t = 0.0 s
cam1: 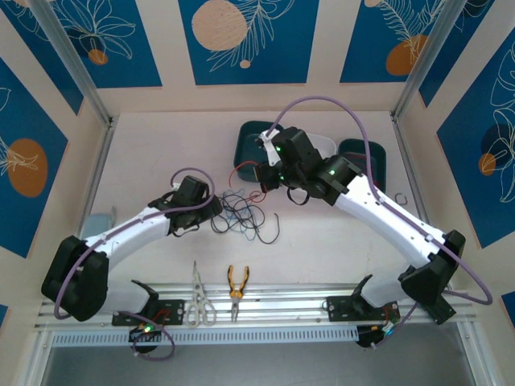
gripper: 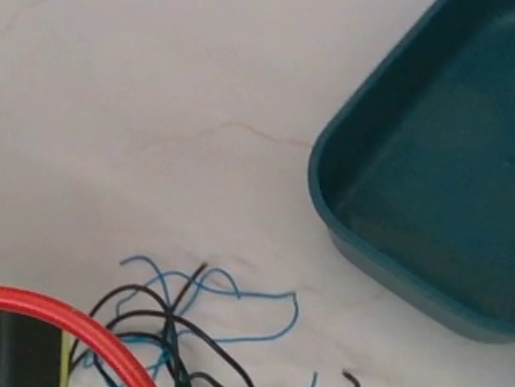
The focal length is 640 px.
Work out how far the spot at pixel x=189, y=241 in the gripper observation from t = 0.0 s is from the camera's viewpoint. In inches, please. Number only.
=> 16.5
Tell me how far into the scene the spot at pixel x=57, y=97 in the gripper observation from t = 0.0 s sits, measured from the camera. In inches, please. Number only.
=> 19.1
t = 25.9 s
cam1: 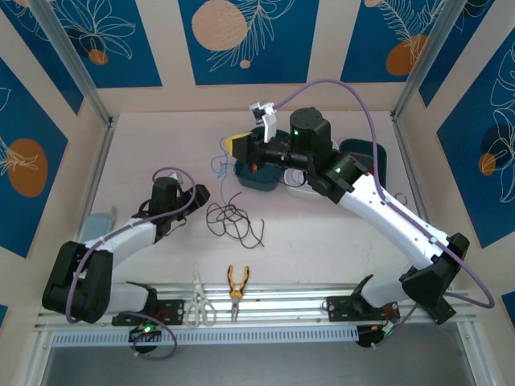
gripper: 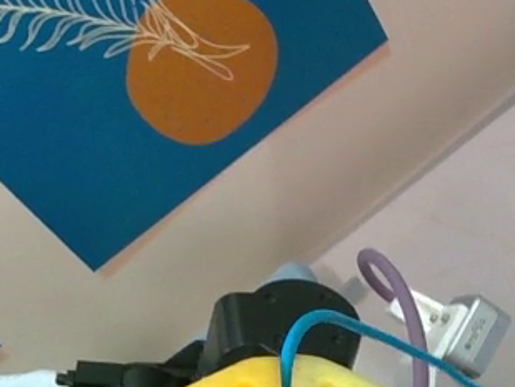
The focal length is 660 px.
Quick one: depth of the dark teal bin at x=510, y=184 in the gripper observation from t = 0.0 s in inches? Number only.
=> 16.2
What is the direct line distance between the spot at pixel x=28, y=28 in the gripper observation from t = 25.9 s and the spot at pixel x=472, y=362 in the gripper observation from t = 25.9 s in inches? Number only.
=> 18.2
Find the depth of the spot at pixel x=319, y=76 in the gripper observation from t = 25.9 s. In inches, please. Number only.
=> 28.1
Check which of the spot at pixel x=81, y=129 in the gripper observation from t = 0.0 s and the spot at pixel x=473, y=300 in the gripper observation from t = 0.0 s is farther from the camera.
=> spot at pixel x=81, y=129 in the gripper observation from t = 0.0 s
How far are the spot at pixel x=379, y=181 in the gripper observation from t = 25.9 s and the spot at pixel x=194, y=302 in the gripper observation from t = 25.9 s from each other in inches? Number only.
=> 10.4
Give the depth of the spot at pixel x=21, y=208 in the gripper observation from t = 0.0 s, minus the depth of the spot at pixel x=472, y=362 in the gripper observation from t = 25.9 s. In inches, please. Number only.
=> 3.2
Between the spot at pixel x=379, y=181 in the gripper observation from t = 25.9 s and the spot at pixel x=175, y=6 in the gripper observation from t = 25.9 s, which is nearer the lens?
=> spot at pixel x=175, y=6 in the gripper observation from t = 25.9 s
